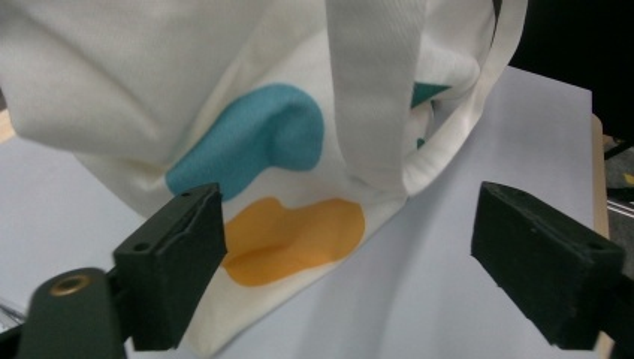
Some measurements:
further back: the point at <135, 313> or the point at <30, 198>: point at <30, 198>
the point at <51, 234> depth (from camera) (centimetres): 24.0
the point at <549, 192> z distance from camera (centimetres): 30.9
